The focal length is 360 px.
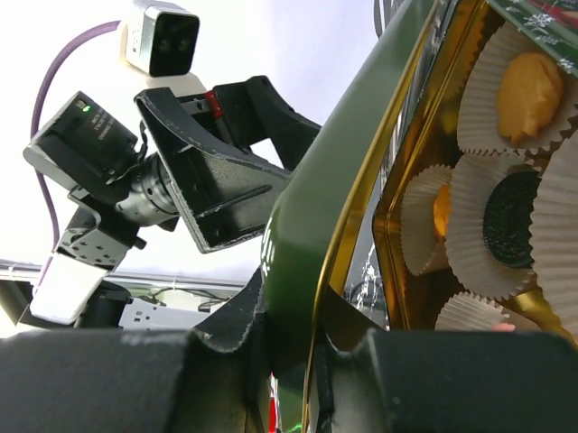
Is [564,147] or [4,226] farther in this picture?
[4,226]

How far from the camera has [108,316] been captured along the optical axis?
50.3cm

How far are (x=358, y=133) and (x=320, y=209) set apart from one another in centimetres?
2.6

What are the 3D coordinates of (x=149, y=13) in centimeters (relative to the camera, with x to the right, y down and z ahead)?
(-8.9, -12.9, 21.7)

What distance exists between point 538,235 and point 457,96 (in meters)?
0.11

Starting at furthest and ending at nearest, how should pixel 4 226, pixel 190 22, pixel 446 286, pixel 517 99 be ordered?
pixel 4 226, pixel 190 22, pixel 446 286, pixel 517 99

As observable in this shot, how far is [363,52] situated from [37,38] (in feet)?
1.78

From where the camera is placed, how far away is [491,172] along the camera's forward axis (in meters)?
0.18

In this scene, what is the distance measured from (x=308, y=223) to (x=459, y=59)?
0.546 ft

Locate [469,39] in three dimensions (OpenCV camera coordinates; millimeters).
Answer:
(93, -96, 184)

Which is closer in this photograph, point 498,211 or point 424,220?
point 498,211

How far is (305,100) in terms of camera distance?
2.032ft

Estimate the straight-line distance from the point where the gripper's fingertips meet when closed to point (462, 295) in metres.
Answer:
0.10

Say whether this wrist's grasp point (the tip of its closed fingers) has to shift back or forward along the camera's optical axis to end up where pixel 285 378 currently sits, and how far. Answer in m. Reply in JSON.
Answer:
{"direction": "back", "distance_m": 0.051}

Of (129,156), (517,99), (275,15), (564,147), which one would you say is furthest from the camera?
(275,15)

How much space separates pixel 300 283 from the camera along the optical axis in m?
0.09

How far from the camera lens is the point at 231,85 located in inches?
10.82

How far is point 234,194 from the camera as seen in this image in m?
0.21

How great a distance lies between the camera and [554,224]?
13.2 centimetres

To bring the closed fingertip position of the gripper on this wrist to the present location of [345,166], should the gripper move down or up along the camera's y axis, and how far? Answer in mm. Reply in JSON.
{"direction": "up", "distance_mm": 33}

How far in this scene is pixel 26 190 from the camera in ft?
2.58

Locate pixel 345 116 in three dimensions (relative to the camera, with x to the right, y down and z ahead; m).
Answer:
(0.015, -0.030, 0.101)

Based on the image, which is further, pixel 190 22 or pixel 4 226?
pixel 4 226

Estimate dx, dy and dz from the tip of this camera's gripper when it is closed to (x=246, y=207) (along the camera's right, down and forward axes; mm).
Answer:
(-26, -27, 61)

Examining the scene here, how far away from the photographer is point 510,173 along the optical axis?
0.18m

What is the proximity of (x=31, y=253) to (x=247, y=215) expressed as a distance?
0.97m
